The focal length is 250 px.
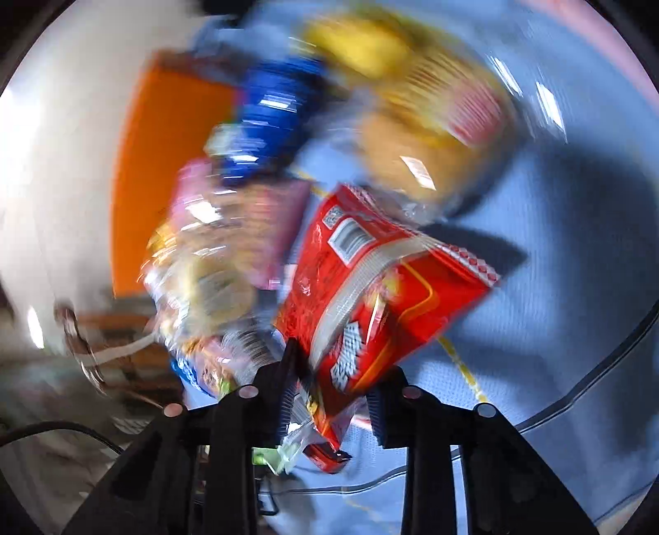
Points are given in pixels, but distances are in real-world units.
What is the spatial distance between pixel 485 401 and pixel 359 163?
16.0 cm

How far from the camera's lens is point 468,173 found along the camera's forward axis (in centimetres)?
10.5

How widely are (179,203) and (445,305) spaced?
21.1 centimetres

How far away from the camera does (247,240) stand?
0.572ft

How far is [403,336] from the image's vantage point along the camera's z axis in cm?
8.1

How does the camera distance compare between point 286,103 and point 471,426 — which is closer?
point 471,426

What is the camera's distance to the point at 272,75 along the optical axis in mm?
131

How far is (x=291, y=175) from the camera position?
18.2 cm

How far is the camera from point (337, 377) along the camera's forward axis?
9.2cm

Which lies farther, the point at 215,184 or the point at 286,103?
the point at 215,184

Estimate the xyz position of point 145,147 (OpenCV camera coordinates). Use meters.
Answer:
(-0.182, -0.130, 0.175)

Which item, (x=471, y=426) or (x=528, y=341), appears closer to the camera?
(x=471, y=426)

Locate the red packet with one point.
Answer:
(370, 296)

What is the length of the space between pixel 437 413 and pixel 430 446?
0.047 ft

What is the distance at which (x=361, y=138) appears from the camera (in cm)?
10.6

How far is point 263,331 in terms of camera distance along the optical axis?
8.60 inches

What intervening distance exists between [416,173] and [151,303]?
945 mm

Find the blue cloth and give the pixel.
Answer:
(555, 329)

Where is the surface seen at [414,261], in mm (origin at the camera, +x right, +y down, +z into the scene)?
(28, -6, 84)
